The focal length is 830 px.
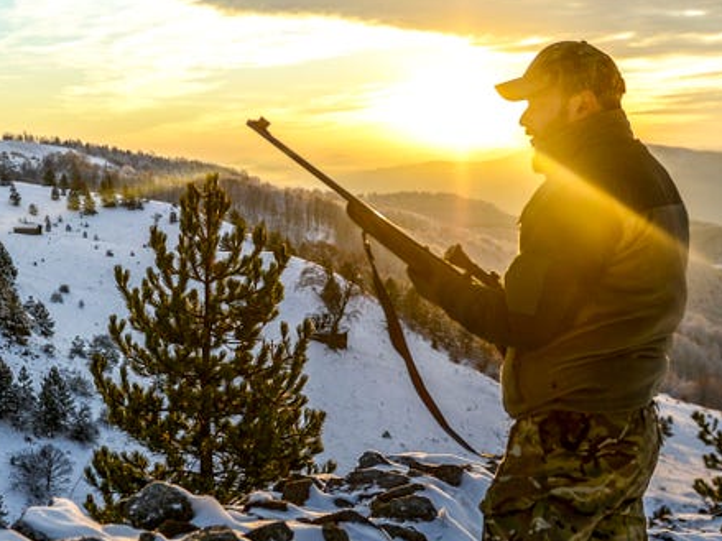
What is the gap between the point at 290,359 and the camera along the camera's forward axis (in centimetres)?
1357

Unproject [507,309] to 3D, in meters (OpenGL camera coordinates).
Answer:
(0.56, -0.17, -3.43)

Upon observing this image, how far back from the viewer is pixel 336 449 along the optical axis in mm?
47519

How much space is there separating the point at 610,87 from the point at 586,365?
1151 millimetres

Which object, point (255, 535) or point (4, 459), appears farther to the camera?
point (4, 459)

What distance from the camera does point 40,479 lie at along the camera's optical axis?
106 ft

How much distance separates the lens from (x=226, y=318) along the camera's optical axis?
12.9m

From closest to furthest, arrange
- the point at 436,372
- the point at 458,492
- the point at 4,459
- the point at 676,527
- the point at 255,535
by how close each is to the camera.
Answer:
the point at 255,535, the point at 458,492, the point at 676,527, the point at 4,459, the point at 436,372

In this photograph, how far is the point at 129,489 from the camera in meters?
11.9

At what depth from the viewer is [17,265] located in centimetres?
6133

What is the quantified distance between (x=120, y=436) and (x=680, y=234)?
38495mm

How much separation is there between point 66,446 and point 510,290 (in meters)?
36.2

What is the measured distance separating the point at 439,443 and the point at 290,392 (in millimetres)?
41865

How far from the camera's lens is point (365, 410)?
5382 cm

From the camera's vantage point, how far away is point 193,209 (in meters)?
12.8

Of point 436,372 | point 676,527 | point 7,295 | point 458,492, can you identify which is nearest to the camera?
point 458,492

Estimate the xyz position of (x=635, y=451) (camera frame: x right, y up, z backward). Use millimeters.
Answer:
(1073, -740, -3477)

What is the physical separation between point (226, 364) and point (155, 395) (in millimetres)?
1223

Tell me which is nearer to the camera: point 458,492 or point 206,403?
point 458,492

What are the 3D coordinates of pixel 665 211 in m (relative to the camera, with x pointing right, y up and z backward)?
(1.16, 0.21, -3.49)

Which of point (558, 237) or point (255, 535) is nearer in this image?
point (558, 237)

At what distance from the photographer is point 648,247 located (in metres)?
3.41

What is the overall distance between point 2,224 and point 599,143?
78.1 metres
